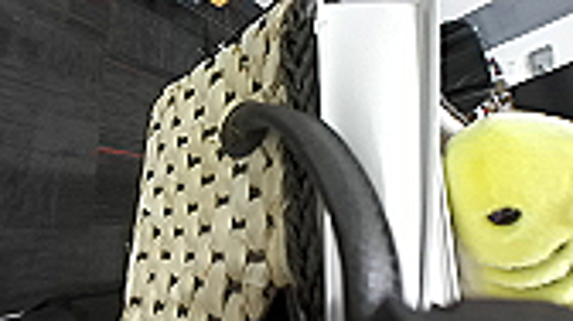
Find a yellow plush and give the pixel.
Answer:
[503,206]

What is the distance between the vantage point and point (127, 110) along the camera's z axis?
3.220 feet

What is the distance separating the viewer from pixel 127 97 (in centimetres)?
99.4

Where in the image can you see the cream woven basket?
(213, 213)

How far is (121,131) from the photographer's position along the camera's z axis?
951 millimetres

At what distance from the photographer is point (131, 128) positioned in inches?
38.48
